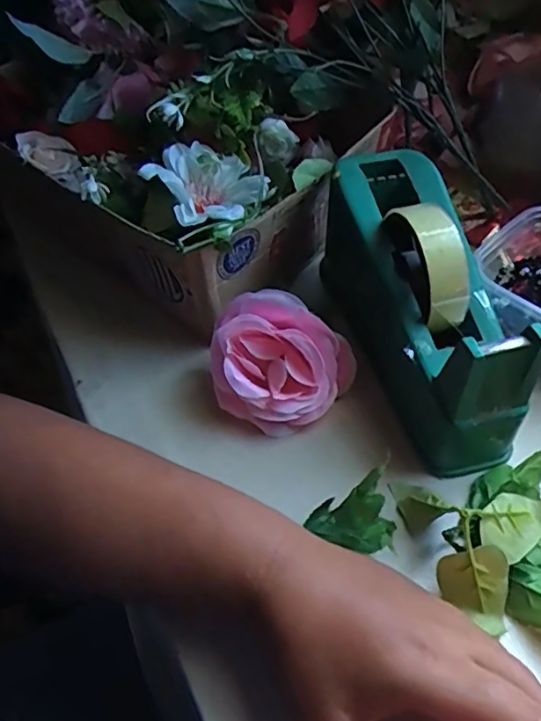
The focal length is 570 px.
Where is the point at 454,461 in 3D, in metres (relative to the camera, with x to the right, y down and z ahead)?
(0.111, 0.060, 0.344)

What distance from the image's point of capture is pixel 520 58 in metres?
0.51

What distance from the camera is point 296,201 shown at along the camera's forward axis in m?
0.39

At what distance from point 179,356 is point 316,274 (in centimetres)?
13.6

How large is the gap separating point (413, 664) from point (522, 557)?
10.5cm

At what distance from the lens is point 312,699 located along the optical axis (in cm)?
24.4

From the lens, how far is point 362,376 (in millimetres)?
376

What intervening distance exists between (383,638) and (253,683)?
0.09 metres

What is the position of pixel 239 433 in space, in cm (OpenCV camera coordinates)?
(-2.0, 4.7, 37.6)

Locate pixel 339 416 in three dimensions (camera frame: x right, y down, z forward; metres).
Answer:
(0.046, 0.036, 0.375)

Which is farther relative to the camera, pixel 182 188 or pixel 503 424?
pixel 182 188

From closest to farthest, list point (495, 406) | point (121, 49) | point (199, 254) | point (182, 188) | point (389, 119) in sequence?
point (495, 406) → point (199, 254) → point (182, 188) → point (389, 119) → point (121, 49)

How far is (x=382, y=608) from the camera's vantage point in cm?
24.7

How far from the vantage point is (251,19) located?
0.41 m

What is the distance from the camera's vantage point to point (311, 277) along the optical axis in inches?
18.41

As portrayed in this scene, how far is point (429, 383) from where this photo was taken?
1.066 ft

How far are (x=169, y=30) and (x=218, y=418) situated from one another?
1.120 ft

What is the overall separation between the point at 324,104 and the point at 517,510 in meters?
0.35

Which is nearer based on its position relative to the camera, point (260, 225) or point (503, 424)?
point (503, 424)

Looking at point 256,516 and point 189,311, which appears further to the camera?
point 189,311

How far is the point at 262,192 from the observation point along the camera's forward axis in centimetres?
39.8

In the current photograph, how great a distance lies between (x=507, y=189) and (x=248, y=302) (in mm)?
328

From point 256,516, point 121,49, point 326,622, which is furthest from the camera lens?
point 121,49
